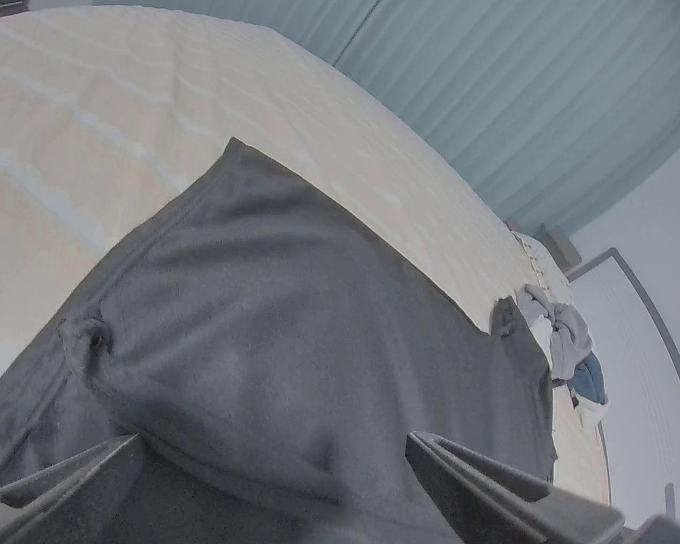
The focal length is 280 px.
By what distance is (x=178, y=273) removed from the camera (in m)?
0.126

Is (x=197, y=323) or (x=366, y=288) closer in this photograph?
(x=197, y=323)

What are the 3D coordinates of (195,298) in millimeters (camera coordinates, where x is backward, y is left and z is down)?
(-123, 70, 12)

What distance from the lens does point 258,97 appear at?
34.0 cm

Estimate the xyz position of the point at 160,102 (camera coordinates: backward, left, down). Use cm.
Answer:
(-20.7, 15.8, -16.8)

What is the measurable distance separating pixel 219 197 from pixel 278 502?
18.3cm

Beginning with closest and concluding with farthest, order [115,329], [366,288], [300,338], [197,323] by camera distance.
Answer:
[115,329] → [197,323] → [300,338] → [366,288]

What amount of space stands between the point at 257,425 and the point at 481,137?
1.722m

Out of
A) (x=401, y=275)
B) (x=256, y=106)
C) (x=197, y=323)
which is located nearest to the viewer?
(x=197, y=323)

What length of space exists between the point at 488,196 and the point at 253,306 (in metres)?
1.832

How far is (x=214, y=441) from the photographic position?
0.300 ft

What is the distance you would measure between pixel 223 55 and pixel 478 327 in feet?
1.895

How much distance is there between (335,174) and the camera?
32.7cm

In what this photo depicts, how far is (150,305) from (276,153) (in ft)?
0.700

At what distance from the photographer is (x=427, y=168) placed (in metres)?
0.742

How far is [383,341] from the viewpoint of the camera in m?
0.199

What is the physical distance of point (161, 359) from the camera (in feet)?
0.317

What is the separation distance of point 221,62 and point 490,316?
1.879 feet

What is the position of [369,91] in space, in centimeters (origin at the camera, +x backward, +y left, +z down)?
(-130.0, -18.4, -90.0)

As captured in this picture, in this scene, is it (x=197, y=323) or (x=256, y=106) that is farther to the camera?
(x=256, y=106)

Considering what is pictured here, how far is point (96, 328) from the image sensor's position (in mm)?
86

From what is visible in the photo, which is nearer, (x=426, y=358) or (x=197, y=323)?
(x=197, y=323)

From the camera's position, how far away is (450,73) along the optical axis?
1210mm
